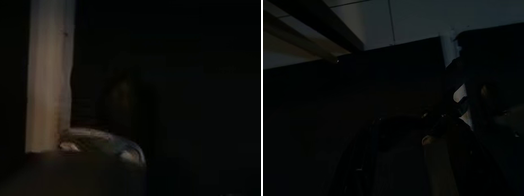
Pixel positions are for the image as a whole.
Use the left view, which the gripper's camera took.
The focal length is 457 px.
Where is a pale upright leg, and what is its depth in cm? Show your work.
Location: (49, 26)
Endpoints: (30, 24), (74, 26)
Size in the image = √((74 − 30)² + (26 − 24)²) = 44 px
Physical size ≈ 6.0 cm
Depth = focal length × physical size ÷ size in the image = 457 × 6.0 ÷ 44 = 62.3 cm
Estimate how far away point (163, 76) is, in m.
0.624
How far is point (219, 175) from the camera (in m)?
0.646
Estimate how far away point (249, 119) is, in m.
0.631
